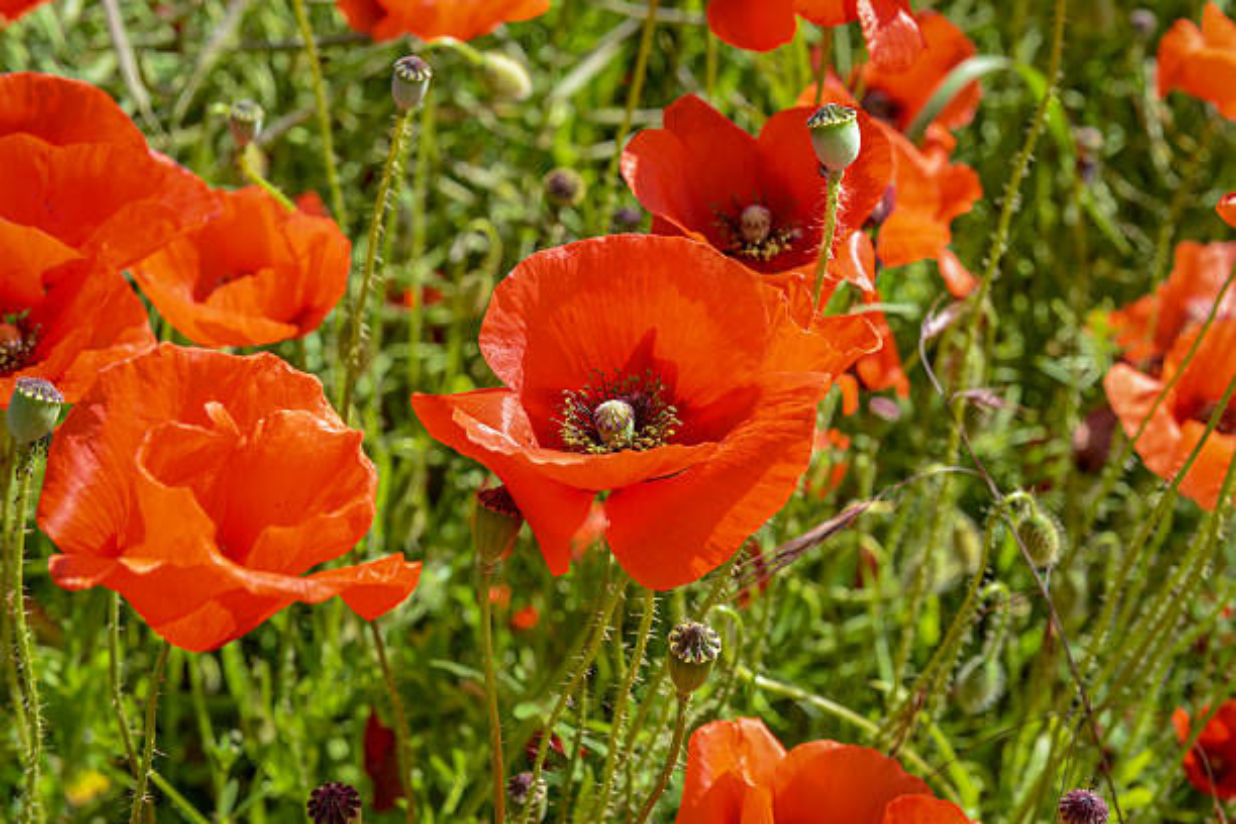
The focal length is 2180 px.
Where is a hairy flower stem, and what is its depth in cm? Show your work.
Pixel: (372, 263)
Edge pixels: (340, 413), (408, 110)
Apparent size = √((408 − 340)² + (413 − 110)²) = 311 px
Actual size ≈ 6.2 cm
Depth = focal length × actual size ÷ apparent size = 2180 × 6.2 ÷ 311 = 43.5 cm
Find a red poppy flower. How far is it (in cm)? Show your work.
Pixel: (647, 400)
Edge pixels: (413, 400), (877, 344)
Apparent size = √((877 − 413)² + (400 − 344)²) = 467 px
Actual size ≈ 8.0 cm
Depth = focal length × actual size ÷ apparent size = 2180 × 8.0 ÷ 467 = 37.3 cm
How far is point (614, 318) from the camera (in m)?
0.385
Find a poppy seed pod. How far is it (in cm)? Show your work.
Pixel: (495, 524)
Edge pixels: (489, 564), (499, 487)
Apparent size = √((499 − 489)² + (564 − 487)²) = 78 px
Actual size ≈ 1.3 cm
Depth = focal length × actual size ÷ apparent size = 2180 × 1.3 ÷ 78 = 36.3 cm
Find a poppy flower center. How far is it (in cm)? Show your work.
Pixel: (616, 415)
Edge pixels: (556, 421), (675, 410)
Apparent size = √((675 − 556)² + (421 − 410)²) = 120 px
Actual size ≈ 2.1 cm
Depth = focal length × actual size ÷ apparent size = 2180 × 2.1 ÷ 120 = 38.1 cm
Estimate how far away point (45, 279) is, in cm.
41.8
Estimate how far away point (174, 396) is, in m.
0.363
